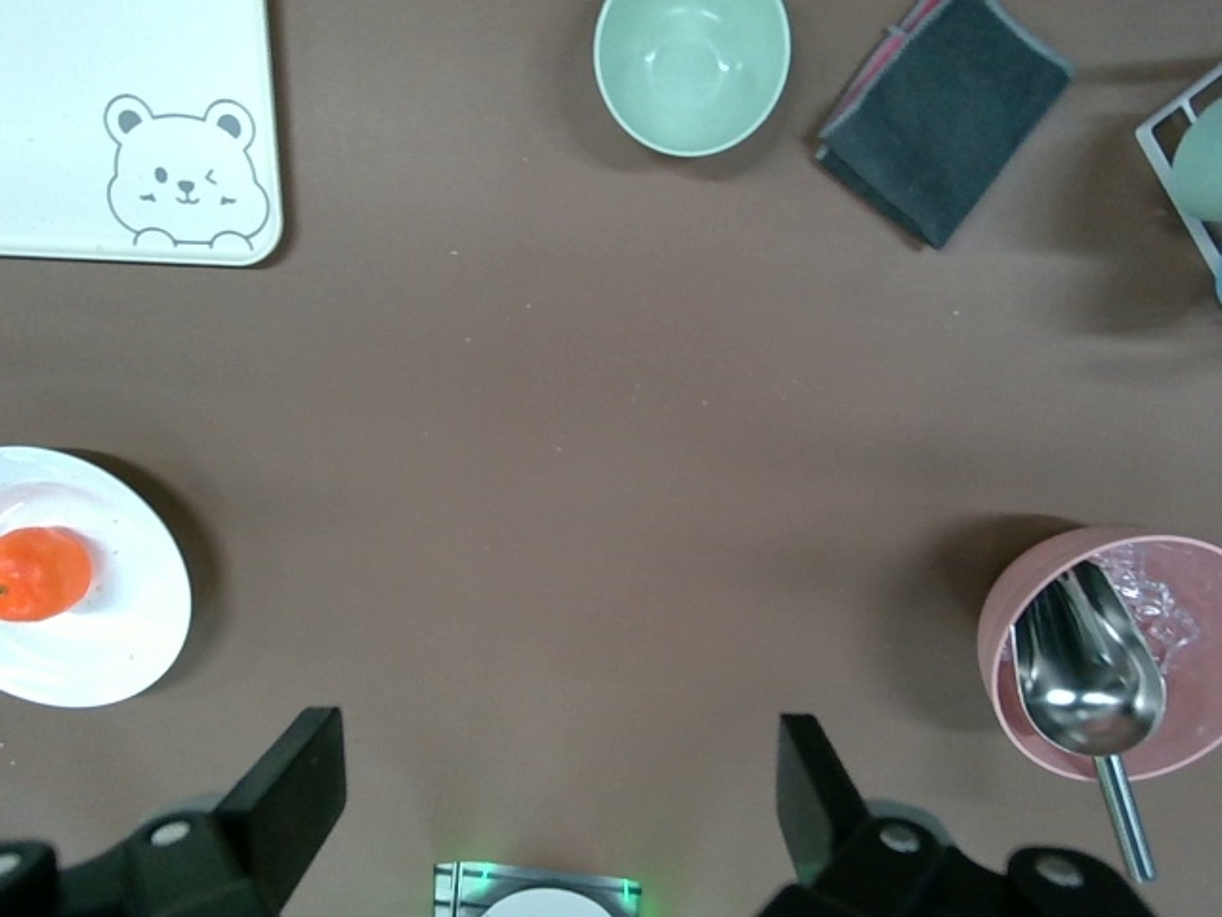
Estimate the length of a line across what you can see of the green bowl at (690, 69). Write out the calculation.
True size ≈ 12.0 cm
Edge pixels: (596, 79), (787, 79)
Size in the image = 787 - 596 = 191 px
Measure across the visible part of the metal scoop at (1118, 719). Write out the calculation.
True size ≈ 8.3 cm
Edge pixels: (1061, 750), (1166, 694)
Size in the image = √((1166 - 1061)² + (750 - 694)²) = 119 px
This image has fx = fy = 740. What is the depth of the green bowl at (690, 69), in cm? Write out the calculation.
Depth = focal length × true size / size in the image = 740 × 12.0 / 191 = 46.5 cm
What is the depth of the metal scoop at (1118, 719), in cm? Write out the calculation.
Depth = focal length × true size / size in the image = 740 × 8.3 / 119 = 51.6 cm
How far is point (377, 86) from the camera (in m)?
0.508
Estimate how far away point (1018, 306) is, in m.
0.543
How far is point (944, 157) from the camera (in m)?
0.503
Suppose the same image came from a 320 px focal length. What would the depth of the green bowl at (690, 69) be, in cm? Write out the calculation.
Depth = focal length × true size / size in the image = 320 × 12.0 / 191 = 20.1 cm
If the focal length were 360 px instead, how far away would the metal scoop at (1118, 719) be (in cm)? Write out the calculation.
Depth = focal length × true size / size in the image = 360 × 8.3 / 119 = 25.1 cm
